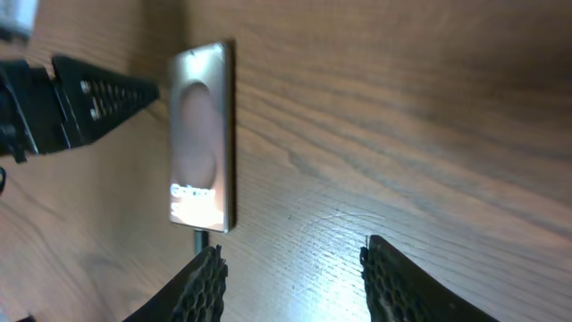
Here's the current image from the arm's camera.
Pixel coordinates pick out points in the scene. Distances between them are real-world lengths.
1. I'd like to know the distance between the point at (x=206, y=84) and the point at (x=294, y=35). A rough figure will do. Say it as you would aloud.
Nine centimetres.
2. I'd like to know the distance between the point at (x=500, y=253) and the point at (x=62, y=204). A rough figure will do. Say it as you would aloud.
Fifty-one centimetres.
3. I'd like to know the distance between the point at (x=455, y=165) and the point at (x=323, y=194). A rough figure will do. Say it as you would aloud.
Nine centimetres.
4. Compute the depth of the point at (x=556, y=249) in camera coordinates. A rough figure will do. Say it as you would aloud.
Fifteen centimetres.
5. Is the point at (x=206, y=84) at less than 50 centimetres from the camera? Yes or no?
Yes.
